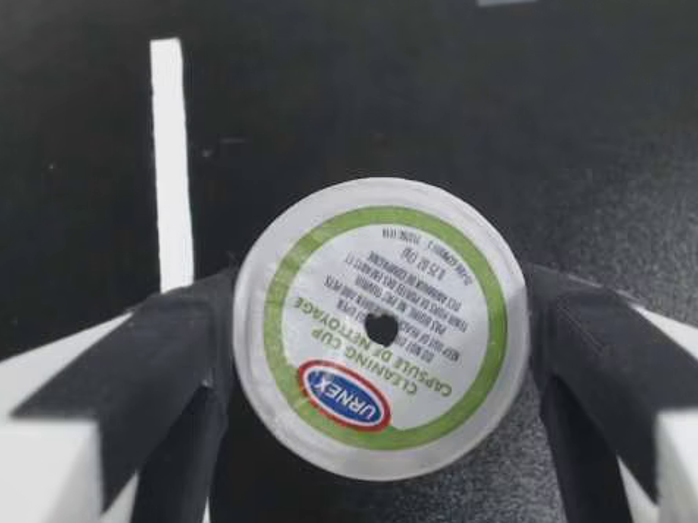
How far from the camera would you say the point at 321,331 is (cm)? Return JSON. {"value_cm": 12.3}
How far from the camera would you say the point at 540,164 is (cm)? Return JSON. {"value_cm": 26.3}
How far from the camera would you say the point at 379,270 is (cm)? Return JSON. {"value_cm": 12.2}
